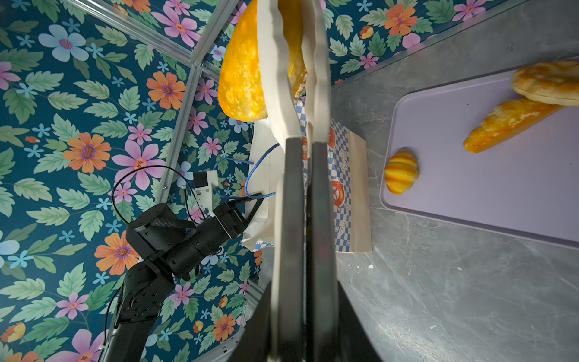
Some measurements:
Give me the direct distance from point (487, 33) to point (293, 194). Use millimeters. 585 millimeters
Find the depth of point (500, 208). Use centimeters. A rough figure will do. 34 centimeters
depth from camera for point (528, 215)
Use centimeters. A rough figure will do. 32 centimeters
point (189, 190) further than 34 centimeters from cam Yep
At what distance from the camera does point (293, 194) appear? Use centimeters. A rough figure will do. 7 centimeters
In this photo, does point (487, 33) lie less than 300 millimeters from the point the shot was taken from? Nope
